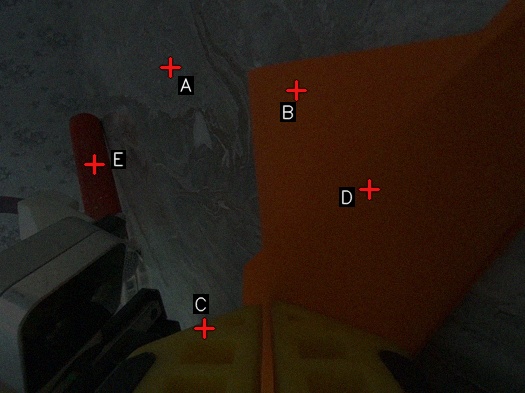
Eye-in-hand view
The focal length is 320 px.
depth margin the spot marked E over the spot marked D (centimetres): 32
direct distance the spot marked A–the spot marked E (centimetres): 26
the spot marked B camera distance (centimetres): 8
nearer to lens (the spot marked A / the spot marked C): spot marked C
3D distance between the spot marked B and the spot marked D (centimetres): 3
